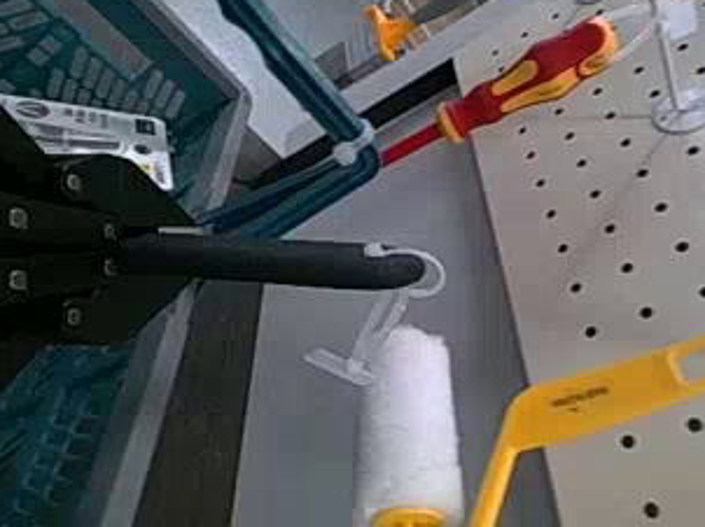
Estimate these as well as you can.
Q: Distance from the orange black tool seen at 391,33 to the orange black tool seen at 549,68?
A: approximately 8.1 inches
